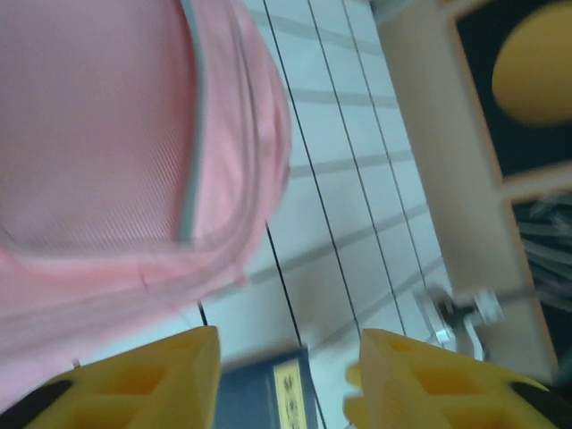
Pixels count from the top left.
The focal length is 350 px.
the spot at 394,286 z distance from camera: 52.4 cm.
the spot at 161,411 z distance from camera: 5.6 cm.
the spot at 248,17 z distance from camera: 31.0 cm.
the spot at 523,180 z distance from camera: 61.8 cm.
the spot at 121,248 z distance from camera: 18.7 cm.
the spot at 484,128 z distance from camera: 64.1 cm.
